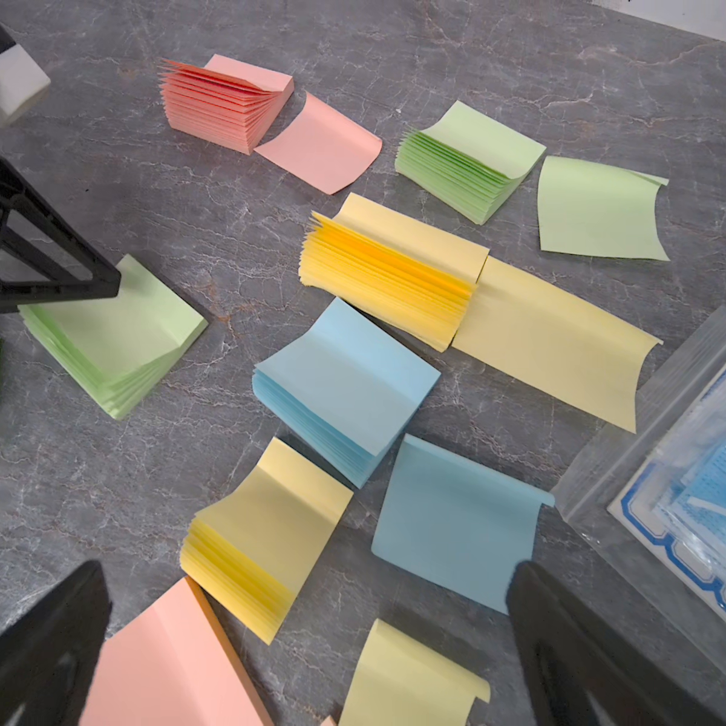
Query: To open up the sideways distance to the light-blue page at (459, 512), should the arm shift left or right as seen by the wrist camera?
Result: left
Query: Pulling the yellow page at (535, 331) toward the side edge of the photo it's closest to: right or left?
Result: right
Query: If you swept your eyes up from the bottom edge of the picture, which of the yellow page at (535, 331) or the light-blue page at (459, 512) would you come to first?
Result: the light-blue page
Query: If the photo were read like a map with north at the top, which of the light-blue page at (459, 512) or the yellow page at (535, 331) would be further north?
Result: the yellow page
